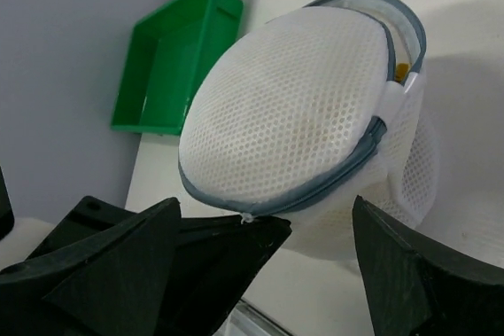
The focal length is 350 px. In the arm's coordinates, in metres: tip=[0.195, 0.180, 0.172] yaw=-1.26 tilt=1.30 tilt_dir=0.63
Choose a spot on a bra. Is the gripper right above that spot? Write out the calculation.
Bra: at (401, 69)
Spot straight below the gripper: (443, 231)
Gap right in the image ~ 0.033 m (as if seen from straight overhead; perspective puts the point's pixel left of the landing spot)
Gap up in the image ~ 0.078 m
Image right, in the arm's axes = (cos(yaw), sin(yaw)) = (cos(-1.26), sin(-1.26)) = (0.306, -0.952)
Image up, in the arm's axes = (-sin(yaw), cos(yaw)) = (0.952, 0.306)
Move = gap right * image right + gap up * image up = 0.033 * (0.306, -0.952) + 0.078 * (0.952, 0.306) = (0.084, -0.008) m
Target = tip + move = (0.195, 0.180) + (0.084, -0.008) = (0.279, 0.172) m
Distance to move = sqrt(0.084**2 + (-0.008)**2) = 0.084 m
Lined up (within 0.02 m)? 0.084 >= 0.02, so no
